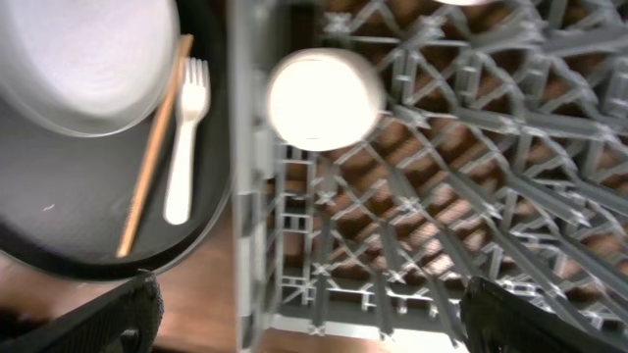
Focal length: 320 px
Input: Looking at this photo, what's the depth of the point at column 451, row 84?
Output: 254 millimeters
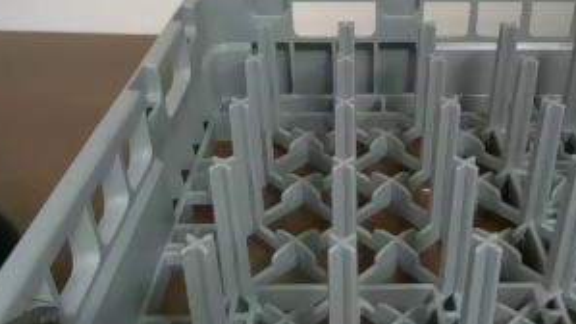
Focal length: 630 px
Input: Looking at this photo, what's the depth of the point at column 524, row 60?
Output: 385 millimeters
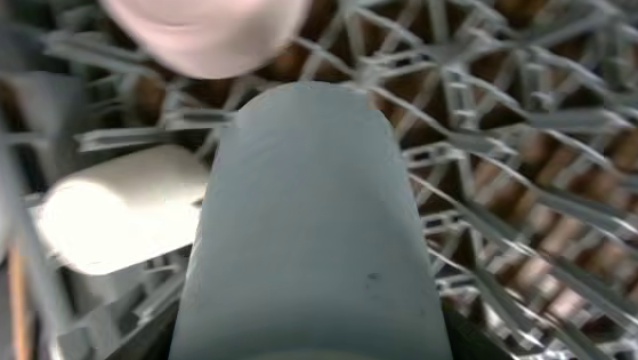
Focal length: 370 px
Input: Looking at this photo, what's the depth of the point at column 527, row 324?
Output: 211 millimeters
